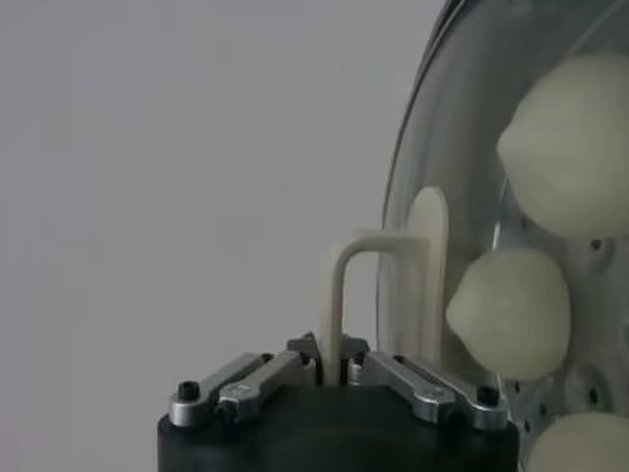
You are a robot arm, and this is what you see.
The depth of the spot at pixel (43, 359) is 49 centimeters.
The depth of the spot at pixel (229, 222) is 50 centimeters.
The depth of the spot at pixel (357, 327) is 51 centimeters.
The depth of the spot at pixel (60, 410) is 49 centimeters.
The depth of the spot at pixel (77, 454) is 49 centimeters.
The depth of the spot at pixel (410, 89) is 51 centimeters.
